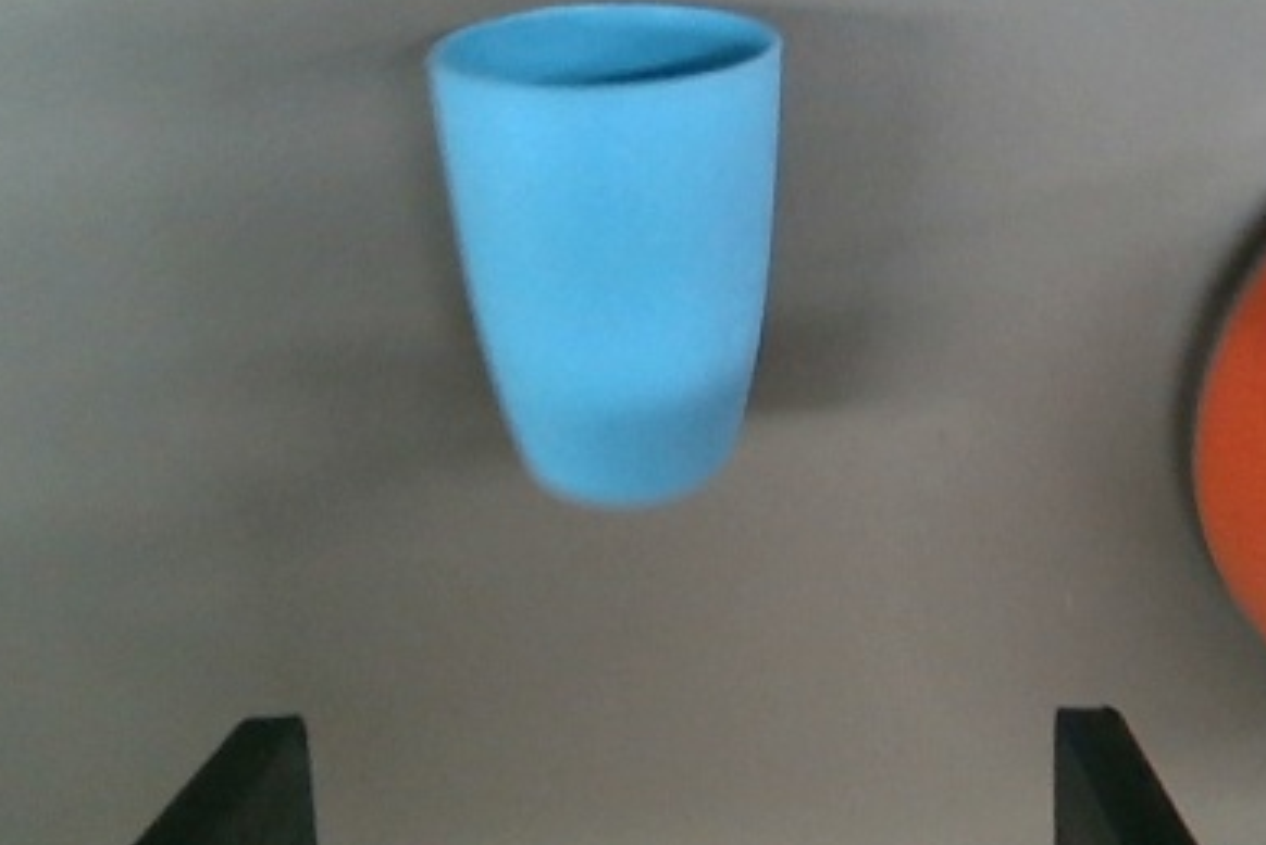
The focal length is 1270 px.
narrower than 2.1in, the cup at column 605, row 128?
nope
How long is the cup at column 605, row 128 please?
4.8in
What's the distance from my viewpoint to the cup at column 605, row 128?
10.2in
